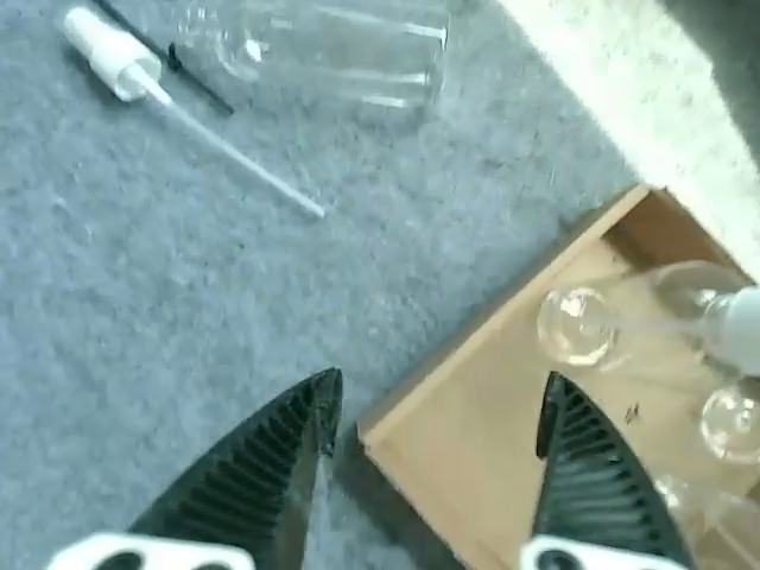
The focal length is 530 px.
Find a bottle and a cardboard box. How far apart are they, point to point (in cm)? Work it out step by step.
Bottle: at (371, 54), depth ≈ 24.6 cm
Cardboard box: at (449, 438), depth ≈ 23.0 cm
Difference across the image ≈ 17.5 cm
Depth difference = 24.6 − 23.0 = 1.6 cm
Total distance = √(difference across the image² + depth difference²) = √(17.5² + 1.6²) = 17.6 cm
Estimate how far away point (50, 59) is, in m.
0.24
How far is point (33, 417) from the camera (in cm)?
22.3
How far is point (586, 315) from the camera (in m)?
0.24
